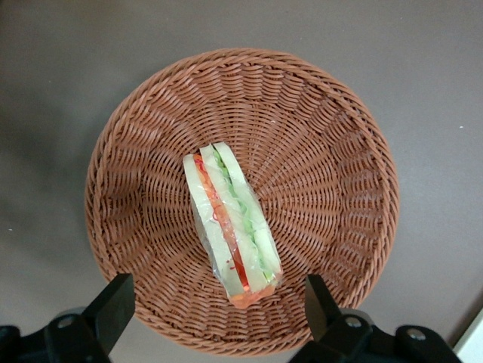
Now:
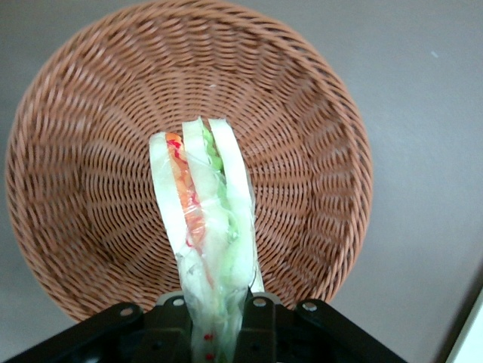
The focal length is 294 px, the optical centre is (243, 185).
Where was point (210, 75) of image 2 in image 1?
[272, 111]
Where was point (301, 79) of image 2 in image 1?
[352, 133]
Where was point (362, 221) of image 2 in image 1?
[382, 259]
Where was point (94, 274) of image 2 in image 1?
[141, 265]
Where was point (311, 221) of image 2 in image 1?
[334, 249]
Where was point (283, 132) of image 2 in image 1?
[325, 171]
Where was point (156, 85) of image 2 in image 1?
[225, 112]
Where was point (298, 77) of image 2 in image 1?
[349, 130]
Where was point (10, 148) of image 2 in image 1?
[98, 148]
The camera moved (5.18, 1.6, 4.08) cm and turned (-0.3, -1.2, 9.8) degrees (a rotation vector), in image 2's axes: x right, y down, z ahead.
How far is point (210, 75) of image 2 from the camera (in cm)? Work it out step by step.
Match in image 1: (272, 111)
Lens distortion: small
Without the rotation = (272, 111) rotated by (0.3, 1.2, -9.8) degrees = (265, 105)
Parallax in x = 265 - 210 = 55 px
Pixels from centre = 265 - 243 = 22 px
Depth = (focal length * move right - pixels from centre * move ahead) / parallax = (294 * 5.18 - 22 * 4.08) / 55 = (1522.92 - 89.76) / 55 = 1433.16 / 55 = 26.1 cm
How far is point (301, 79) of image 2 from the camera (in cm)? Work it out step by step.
Match in image 1: (352, 133)
Lens distortion: small
Without the rotation = (352, 133) rotated by (0.3, 1.2, -9.8) degrees = (348, 113)
Parallax in x = 348 - 301 = 47 px
Pixels from centre = 348 - 243 = 105 px
Depth = (focal length * move right - pixels from centre * move ahead) / parallax = (294 * 5.18 - 105 * 4.08) / 47 = (1522.92 - 428.4) / 47 = 1094.52 / 47 = 23.3 cm
